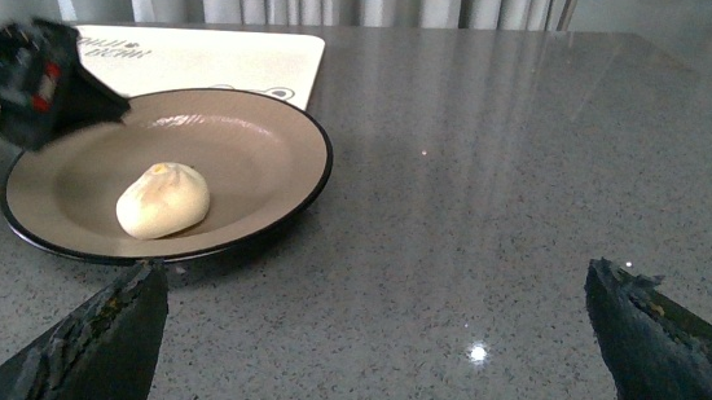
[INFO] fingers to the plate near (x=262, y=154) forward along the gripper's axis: 283 millimetres.
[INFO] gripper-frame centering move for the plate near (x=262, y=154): 59 millimetres to the left, 135 millimetres down.
